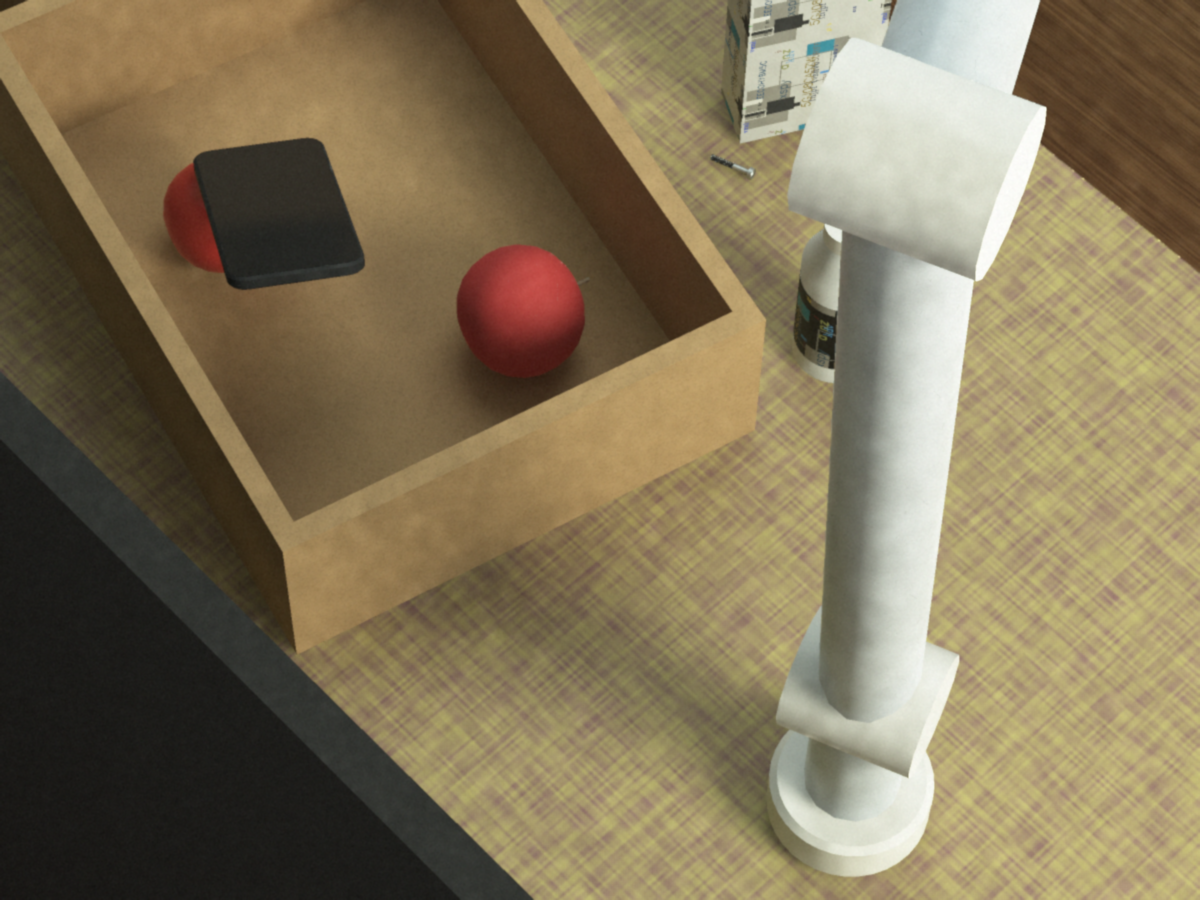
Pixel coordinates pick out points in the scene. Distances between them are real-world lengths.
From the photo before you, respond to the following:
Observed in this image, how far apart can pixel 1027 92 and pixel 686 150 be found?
0.652 meters

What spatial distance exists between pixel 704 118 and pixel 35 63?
1.339 feet

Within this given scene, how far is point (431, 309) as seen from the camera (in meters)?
2.065

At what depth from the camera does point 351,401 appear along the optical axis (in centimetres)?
203.2

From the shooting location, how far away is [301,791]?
137.9 centimetres

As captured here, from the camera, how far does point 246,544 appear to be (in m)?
1.942

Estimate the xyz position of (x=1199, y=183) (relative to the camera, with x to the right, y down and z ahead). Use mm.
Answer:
(449, -200, 2605)

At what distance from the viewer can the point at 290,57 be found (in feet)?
7.078

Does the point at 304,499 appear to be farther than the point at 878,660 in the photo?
Yes

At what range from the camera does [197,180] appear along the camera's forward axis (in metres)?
2.013

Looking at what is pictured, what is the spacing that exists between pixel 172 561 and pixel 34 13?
740 mm

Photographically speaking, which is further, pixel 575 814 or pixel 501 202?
pixel 501 202

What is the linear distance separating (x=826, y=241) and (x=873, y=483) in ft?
1.600

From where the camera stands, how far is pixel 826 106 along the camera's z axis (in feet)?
4.076

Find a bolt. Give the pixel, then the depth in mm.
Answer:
[734, 166], 2117 mm

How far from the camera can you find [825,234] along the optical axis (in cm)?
194.8

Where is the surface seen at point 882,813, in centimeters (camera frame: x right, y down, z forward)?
(15.2, 19.5, 186.8)
